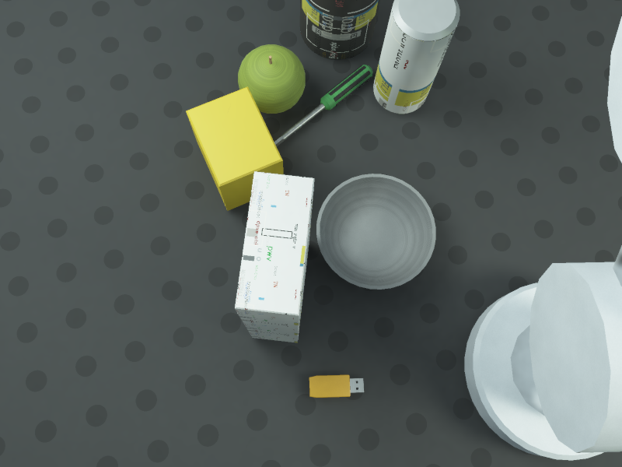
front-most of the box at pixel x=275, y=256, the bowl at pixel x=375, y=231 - the box
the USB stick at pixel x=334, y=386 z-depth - 0.538 m
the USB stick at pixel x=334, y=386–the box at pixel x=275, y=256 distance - 0.185 m
